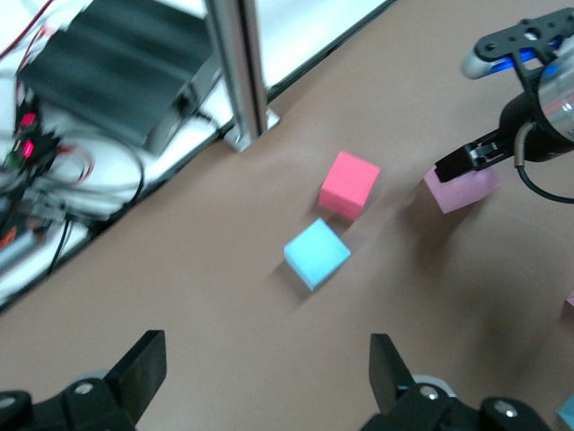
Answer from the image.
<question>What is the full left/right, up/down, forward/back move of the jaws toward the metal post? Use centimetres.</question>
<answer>left: 4.5 cm / up: 23.7 cm / forward: 18.4 cm</answer>
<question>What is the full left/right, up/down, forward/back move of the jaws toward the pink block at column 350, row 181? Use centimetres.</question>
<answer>right: 8.9 cm / up: 8.5 cm / forward: 30.3 cm</answer>
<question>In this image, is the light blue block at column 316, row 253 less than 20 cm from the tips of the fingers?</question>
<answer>no</answer>
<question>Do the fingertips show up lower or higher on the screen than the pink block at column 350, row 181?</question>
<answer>lower</answer>
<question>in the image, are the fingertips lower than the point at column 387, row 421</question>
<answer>no</answer>
